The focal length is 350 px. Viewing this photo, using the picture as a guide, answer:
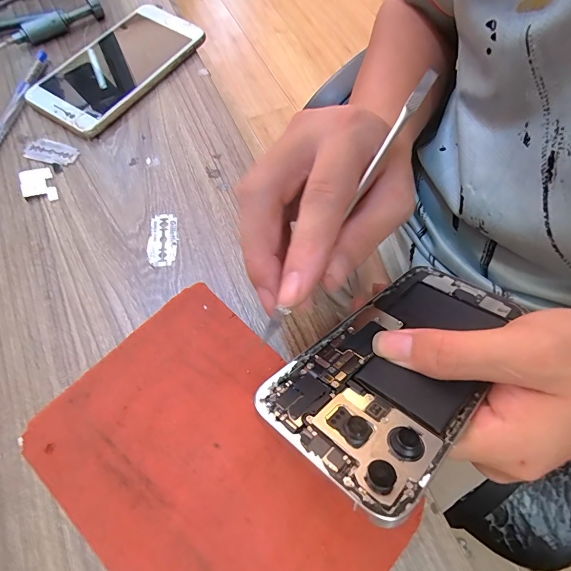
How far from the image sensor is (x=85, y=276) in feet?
0.807

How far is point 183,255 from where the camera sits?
0.825 feet

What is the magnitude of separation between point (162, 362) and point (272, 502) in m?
0.084

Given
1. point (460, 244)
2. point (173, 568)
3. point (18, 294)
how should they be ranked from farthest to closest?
point (460, 244)
point (18, 294)
point (173, 568)

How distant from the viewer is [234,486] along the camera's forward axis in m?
0.157

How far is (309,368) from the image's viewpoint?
0.572ft

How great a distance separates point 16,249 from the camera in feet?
0.832

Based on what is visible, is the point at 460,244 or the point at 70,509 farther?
the point at 460,244

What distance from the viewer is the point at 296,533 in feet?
0.492

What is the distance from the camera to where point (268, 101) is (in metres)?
1.382

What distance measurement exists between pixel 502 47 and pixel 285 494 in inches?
11.52

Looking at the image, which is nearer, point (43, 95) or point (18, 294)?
point (18, 294)

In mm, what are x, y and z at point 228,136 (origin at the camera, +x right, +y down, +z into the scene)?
(-47, -123, 298)

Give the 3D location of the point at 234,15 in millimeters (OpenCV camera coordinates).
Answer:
(-217, -1134, 1537)

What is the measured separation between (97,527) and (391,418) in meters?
0.135

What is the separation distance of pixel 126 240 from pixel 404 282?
197mm

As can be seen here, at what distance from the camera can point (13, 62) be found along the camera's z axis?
0.337m

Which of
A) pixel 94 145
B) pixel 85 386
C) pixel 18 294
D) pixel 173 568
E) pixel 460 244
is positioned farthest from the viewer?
pixel 460 244

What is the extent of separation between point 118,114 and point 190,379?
244 mm

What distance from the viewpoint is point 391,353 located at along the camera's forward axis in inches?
6.88

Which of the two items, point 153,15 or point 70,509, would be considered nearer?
point 70,509

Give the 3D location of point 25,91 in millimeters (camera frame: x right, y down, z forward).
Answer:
(-218, -162, 305)

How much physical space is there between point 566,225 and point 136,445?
28.0 centimetres
